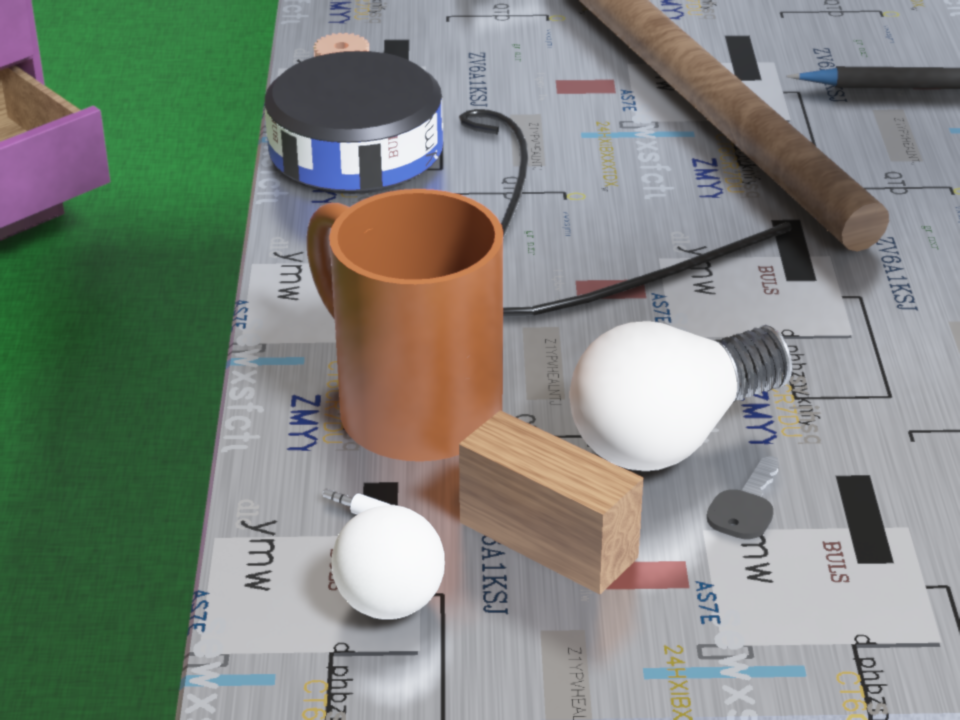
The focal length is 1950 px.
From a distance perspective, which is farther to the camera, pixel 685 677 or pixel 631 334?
pixel 631 334

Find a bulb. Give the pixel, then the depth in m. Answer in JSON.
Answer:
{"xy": [667, 388], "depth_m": 0.724}

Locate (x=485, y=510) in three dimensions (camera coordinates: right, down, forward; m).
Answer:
(0.002, 0.056, 0.723)

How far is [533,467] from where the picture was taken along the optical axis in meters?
0.70

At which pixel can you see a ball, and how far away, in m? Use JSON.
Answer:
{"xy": [387, 562], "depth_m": 0.670}

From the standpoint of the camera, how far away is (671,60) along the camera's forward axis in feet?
3.23

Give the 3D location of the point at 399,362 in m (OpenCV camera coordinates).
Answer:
(-0.030, 0.001, 0.737)

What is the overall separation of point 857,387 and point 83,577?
97.8cm

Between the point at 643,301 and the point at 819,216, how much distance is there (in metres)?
0.10

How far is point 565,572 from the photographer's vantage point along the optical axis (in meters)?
0.71

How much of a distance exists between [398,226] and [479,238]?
0.03 meters

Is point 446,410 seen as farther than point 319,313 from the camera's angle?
No

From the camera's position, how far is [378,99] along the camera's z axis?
925mm

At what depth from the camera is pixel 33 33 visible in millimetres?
1954

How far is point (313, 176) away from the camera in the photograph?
917 mm

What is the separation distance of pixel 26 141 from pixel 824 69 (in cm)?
104.1

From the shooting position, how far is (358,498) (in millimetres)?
736

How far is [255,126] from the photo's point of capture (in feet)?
7.32

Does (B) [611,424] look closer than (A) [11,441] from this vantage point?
Yes
